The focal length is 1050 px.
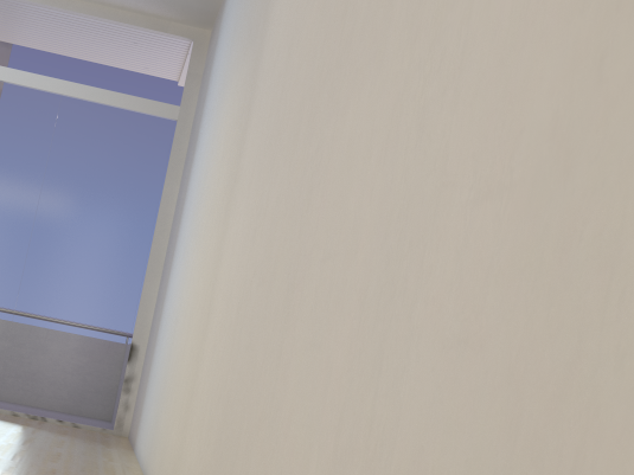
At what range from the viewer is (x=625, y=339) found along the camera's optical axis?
0.94 m

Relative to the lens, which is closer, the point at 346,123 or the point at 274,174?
the point at 346,123

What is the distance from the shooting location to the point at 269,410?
254 cm

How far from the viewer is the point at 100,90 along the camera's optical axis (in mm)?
8932

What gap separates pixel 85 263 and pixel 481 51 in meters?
7.59

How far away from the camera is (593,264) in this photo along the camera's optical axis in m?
1.03

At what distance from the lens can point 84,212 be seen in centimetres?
882

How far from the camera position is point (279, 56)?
388cm

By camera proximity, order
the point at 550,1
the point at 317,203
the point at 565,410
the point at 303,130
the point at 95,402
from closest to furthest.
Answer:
the point at 565,410 < the point at 550,1 < the point at 317,203 < the point at 303,130 < the point at 95,402

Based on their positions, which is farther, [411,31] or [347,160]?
[347,160]

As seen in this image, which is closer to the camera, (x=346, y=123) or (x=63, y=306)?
(x=346, y=123)

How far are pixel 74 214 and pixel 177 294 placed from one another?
2.64m

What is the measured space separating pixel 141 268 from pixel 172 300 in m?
2.13

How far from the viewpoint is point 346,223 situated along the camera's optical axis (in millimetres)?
2144

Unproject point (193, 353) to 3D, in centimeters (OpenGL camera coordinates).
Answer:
(-55, -52, -467)

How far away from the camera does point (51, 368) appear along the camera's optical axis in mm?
8628

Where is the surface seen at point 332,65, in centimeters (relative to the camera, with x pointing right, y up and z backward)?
(4, 44, -271)

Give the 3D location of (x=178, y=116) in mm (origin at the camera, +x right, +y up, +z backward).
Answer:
(-1201, 1046, -9049)

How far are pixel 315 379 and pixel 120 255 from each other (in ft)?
22.8

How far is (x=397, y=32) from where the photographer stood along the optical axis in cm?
206

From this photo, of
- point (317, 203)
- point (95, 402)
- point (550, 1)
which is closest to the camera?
point (550, 1)

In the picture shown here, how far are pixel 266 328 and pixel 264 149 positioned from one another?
1.02 metres

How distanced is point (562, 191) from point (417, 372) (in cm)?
43
